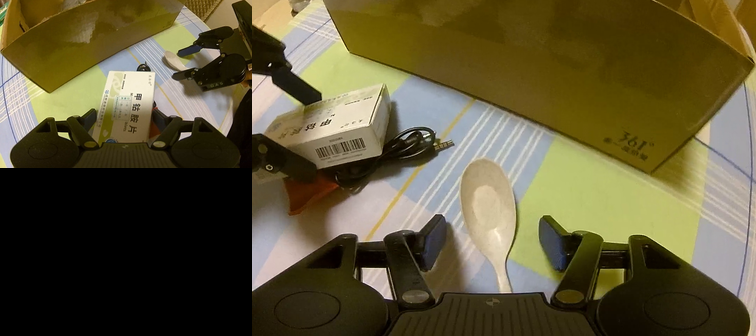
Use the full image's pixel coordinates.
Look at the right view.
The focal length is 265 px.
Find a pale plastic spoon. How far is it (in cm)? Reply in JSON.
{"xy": [489, 203], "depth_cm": 16.0}
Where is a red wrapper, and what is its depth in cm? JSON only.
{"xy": [309, 193], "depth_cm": 16.2}
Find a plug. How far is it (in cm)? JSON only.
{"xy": [409, 147], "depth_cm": 18.6}
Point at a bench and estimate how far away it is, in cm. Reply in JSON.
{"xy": [616, 196], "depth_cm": 17.9}
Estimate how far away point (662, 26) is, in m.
0.090
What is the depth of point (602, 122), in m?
0.168
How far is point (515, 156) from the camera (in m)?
0.195
